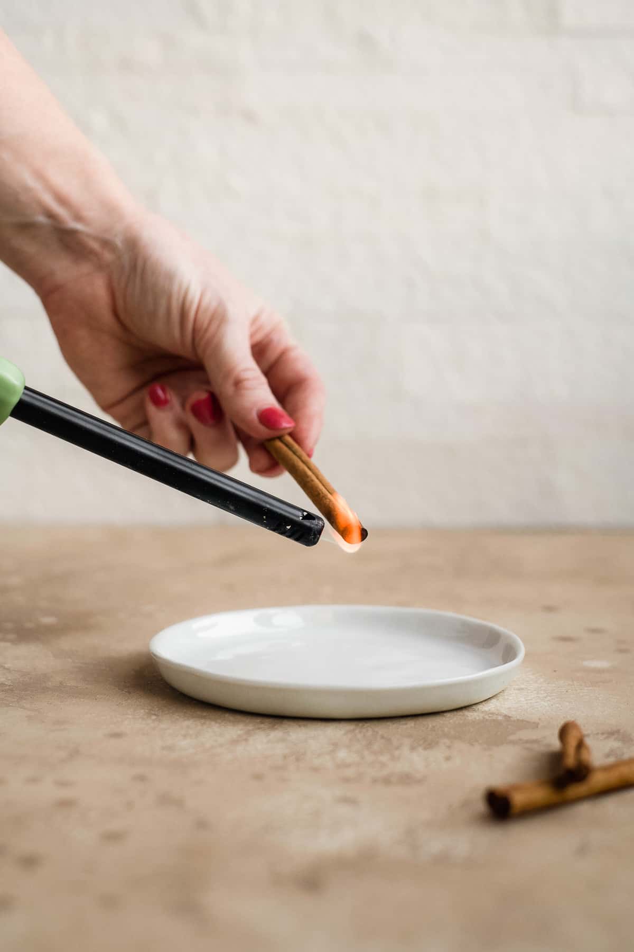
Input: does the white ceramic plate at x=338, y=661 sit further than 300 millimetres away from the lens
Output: yes
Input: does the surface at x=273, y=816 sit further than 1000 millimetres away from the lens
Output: no
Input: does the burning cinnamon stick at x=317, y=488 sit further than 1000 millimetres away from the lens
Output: no
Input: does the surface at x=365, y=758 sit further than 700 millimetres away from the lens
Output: no
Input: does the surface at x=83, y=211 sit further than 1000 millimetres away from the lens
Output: no
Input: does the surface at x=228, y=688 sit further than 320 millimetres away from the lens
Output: yes
